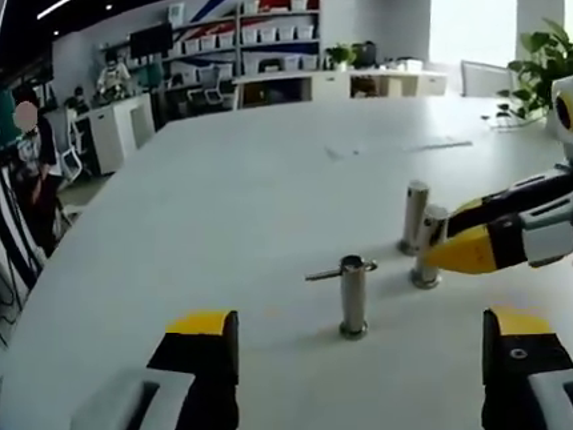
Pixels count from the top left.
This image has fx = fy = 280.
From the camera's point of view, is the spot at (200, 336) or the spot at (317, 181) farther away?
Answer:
The spot at (317, 181) is further.
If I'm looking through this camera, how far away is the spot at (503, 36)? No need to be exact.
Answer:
Approximately 79 in.
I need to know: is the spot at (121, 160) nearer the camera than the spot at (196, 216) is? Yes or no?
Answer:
no
